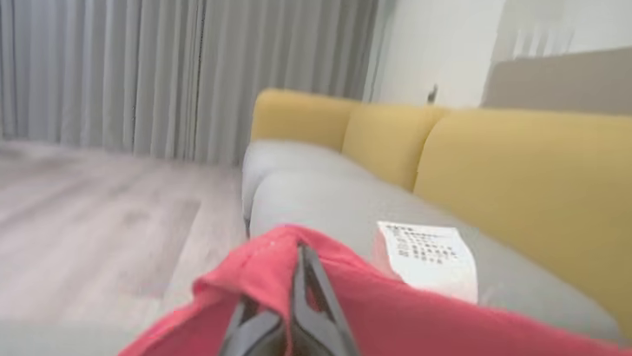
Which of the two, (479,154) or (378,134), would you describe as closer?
(479,154)

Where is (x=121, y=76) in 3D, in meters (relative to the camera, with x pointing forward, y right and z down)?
(3.395, -1.552, -0.809)

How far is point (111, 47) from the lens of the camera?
131.56 inches

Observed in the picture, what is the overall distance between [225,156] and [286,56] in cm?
96.9

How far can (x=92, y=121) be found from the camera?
340.1 centimetres

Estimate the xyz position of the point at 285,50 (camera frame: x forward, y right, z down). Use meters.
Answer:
(3.607, -0.259, -1.033)

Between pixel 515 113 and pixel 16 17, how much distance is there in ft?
11.727

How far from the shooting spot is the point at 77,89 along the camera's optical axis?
3.343 meters

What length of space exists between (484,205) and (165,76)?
293.2cm

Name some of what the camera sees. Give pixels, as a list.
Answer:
- white care label [429, 258]

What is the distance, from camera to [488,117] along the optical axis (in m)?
1.378

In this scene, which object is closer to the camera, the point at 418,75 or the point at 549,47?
the point at 549,47

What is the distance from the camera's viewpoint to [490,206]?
1.201m

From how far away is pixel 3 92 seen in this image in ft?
10.577

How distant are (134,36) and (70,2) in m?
0.515

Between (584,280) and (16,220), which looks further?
(16,220)

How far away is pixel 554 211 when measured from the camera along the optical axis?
3.172ft

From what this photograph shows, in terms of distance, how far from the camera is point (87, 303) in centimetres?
107.9
